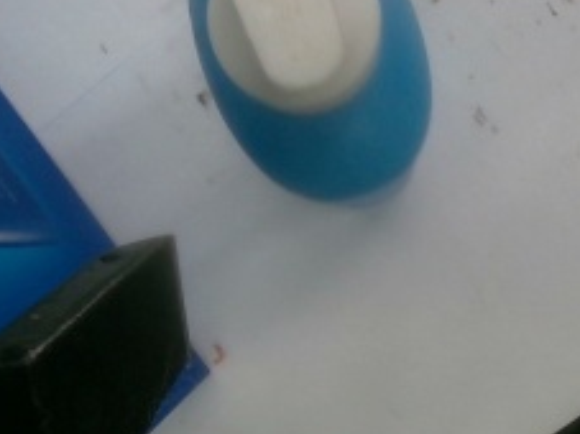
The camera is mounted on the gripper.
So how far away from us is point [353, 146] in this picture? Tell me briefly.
Roughly 123 mm.

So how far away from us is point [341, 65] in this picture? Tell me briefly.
Roughly 99 mm.

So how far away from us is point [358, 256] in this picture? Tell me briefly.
Roughly 291 mm.

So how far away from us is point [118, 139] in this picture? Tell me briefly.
Roughly 310 mm.

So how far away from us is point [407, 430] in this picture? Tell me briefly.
Roughly 291 mm.

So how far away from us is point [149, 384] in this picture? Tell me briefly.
Roughly 92 mm.

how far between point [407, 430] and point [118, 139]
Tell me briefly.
Around 219 mm.

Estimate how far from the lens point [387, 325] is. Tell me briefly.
Depth: 290 mm.

